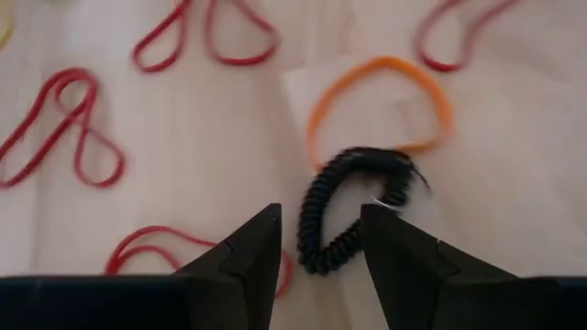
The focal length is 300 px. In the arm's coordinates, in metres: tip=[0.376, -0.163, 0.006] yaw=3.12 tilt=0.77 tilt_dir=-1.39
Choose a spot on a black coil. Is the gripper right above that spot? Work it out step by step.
Black coil: pixel (388, 163)
Where the gripper would land: (325, 224)
Error right in the image: about 0.027 m
Error up in the image: about 0.023 m
Image right, in the arm's axes = (cos(yaw), sin(yaw)) = (cos(3.12), sin(3.12)) = (-1.000, 0.022)
Image up, in the arm's axes = (-sin(yaw), cos(yaw)) = (-0.022, -1.000)
Move = error right * image right + error up * image up = 0.027 * (-1.000, 0.022) + 0.023 * (-0.022, -1.000) = (-0.028, -0.022) m
New position = tip + move = (0.376, -0.163) + (-0.028, -0.022) = (0.348, -0.185) m
Distance to move = sqrt((-0.028)^2 + (-0.022)^2) = 0.036 m
Lined up (within 0.02 m)? 0.036 >= 0.02, so no
